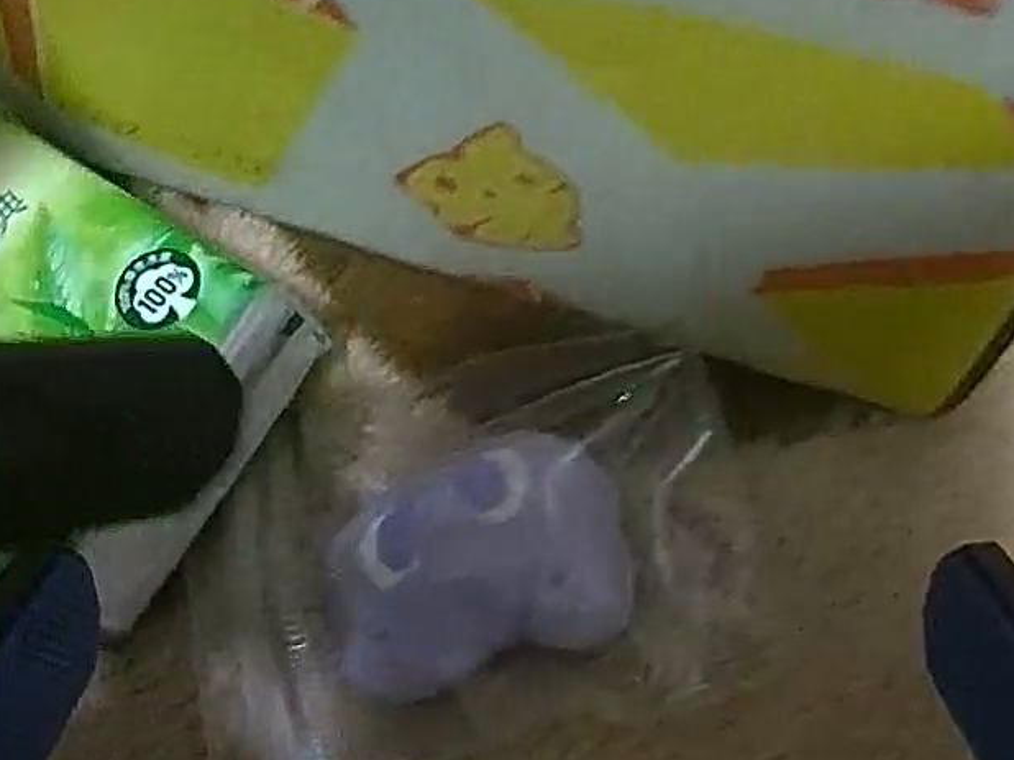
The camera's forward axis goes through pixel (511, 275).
If the camera's axes are x right, y down, z forward, what are the coordinates of the purple plush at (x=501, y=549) relative to the camera, in cm?
Answer:
(-0.1, 3.5, 12.2)
